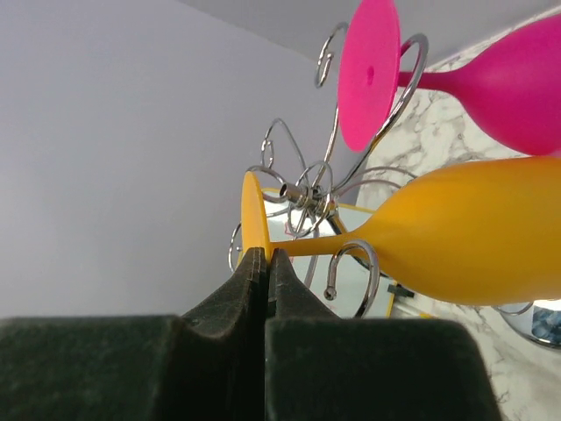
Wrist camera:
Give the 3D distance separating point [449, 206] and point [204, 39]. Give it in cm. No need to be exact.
70
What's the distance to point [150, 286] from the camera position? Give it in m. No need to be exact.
0.69
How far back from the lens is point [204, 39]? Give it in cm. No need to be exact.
71
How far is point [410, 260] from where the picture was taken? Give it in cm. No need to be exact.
16
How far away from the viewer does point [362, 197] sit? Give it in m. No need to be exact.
0.77
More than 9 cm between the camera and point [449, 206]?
Yes.
